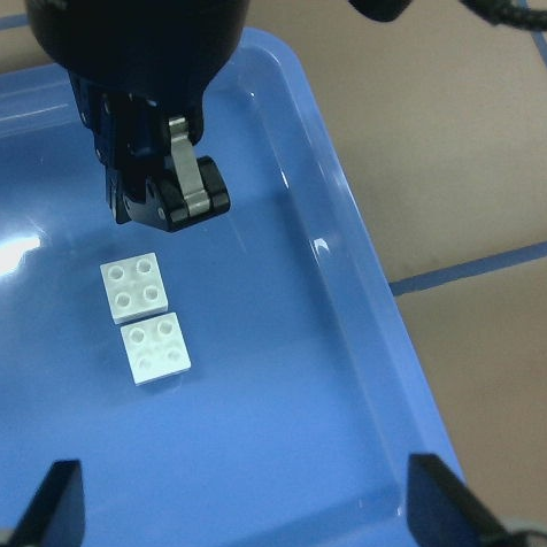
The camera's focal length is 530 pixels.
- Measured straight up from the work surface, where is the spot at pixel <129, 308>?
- 2.2 centimeters
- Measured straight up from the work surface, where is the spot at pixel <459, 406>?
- 0.0 centimeters
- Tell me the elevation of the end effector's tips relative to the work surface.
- 14.8 centimeters
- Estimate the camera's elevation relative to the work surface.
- 31.5 centimeters
